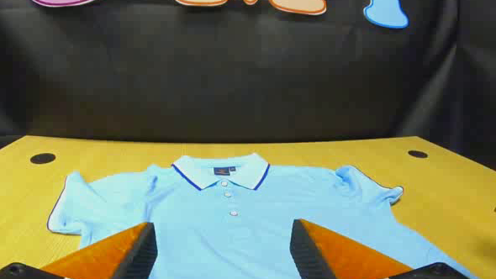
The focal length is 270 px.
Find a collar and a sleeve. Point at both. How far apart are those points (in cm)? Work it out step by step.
Collar: at (251, 165), depth ≈ 44.4 cm
Sleeve: at (98, 207), depth ≈ 30.6 cm
Difference across the image ≈ 21.4 cm
Depth difference = 44.4 - 30.6 = 13.8 cm
Straight-line distance = sqrt(difference across the image^2 + depth difference^2) = sqrt(21.4^2 + 13.8^2) = 25.5 cm
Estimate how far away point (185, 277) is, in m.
0.206
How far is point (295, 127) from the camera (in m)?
0.617
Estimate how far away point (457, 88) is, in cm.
60.9
